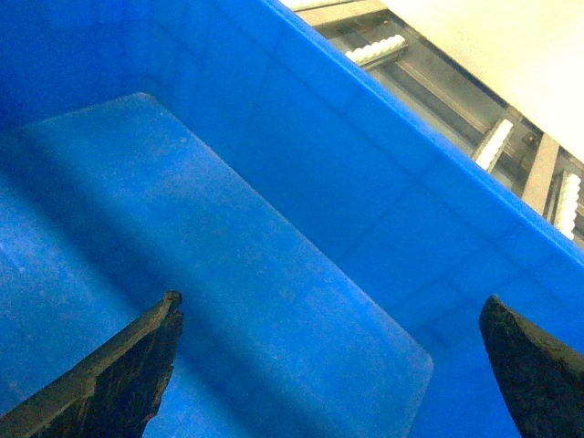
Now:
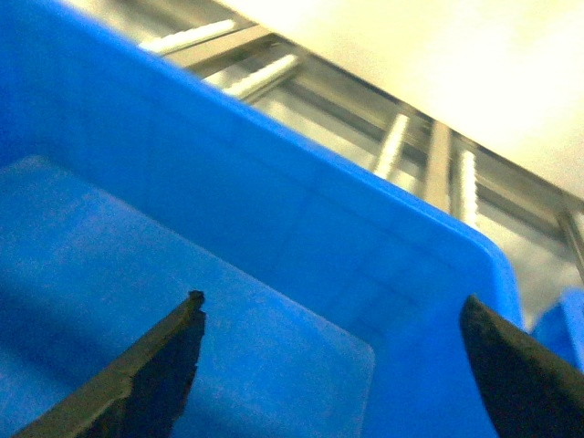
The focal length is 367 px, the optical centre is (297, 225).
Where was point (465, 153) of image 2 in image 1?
[571, 177]
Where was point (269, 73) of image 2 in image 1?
[375, 51]
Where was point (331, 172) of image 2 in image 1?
[446, 165]
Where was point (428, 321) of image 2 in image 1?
hidden
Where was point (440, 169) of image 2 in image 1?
[538, 187]
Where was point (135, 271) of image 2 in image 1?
[215, 222]
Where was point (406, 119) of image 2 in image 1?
[511, 125]
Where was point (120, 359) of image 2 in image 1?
on the gripper
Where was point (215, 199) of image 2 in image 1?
[309, 168]
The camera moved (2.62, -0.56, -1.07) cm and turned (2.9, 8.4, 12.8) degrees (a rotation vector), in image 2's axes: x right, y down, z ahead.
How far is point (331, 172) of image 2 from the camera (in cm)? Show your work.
Match in image 1: (446, 165)
Lens distortion: small
With the camera's turn undone = (446, 165) rotated by (-2.9, -8.4, -12.8) degrees = (372, 162)
Parallax in x = 372 − 331 = 41 px
Pixels from centre = 372 − 297 = 75 px
Depth = (focal length × move right − pixels from centre × move ahead) ÷ parallax = (367 × 2.62 − 75 × (-1.07)) ÷ 41 = (961.54 − (-80.25)) ÷ 41 = 1041.79 ÷ 41 = 25.4 cm
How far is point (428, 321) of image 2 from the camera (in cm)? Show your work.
Match in image 1: hidden, so can't triangulate
Depth by eye ≈ 28.0 cm
